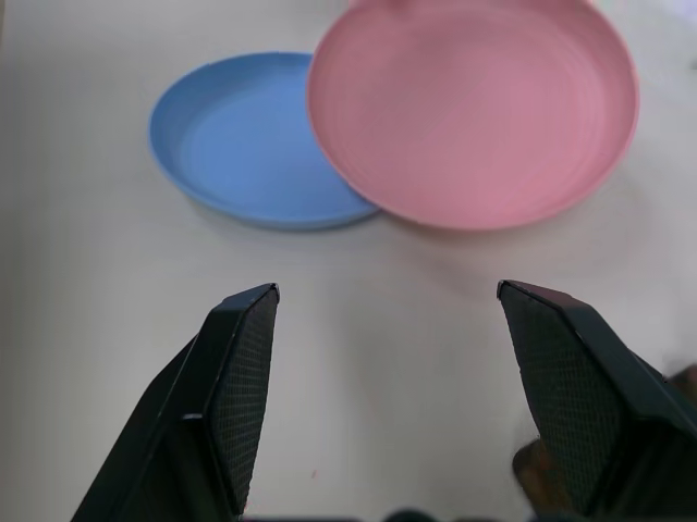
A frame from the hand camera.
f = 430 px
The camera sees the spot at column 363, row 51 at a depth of 28.3 cm.
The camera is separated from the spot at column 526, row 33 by 28.2 cm.
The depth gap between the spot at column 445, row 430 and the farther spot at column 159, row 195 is 7.1 cm.
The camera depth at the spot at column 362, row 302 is 22.7 cm.
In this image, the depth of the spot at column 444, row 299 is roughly 23.5 cm.
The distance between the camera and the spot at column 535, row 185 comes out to 26.0 cm.
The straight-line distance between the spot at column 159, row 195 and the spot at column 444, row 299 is 18.1 cm.
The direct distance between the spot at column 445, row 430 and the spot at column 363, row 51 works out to 23.5 cm.
